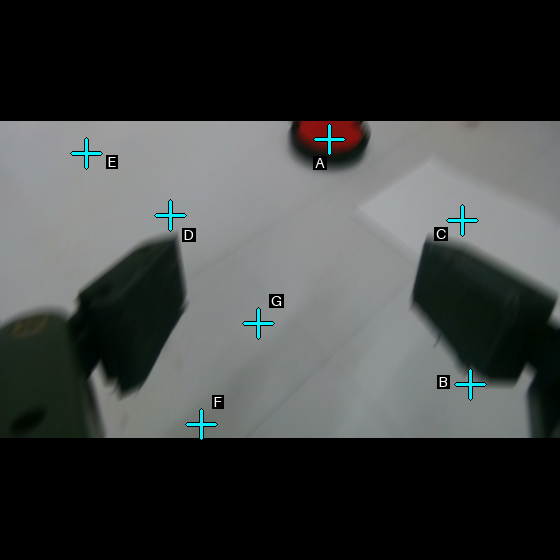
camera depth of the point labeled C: 21.2 cm
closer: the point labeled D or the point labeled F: the point labeled F
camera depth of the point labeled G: 16.4 cm
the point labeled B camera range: 14.9 cm
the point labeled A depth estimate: 24.2 cm
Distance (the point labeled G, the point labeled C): 17.1 cm
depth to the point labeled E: 24.1 cm
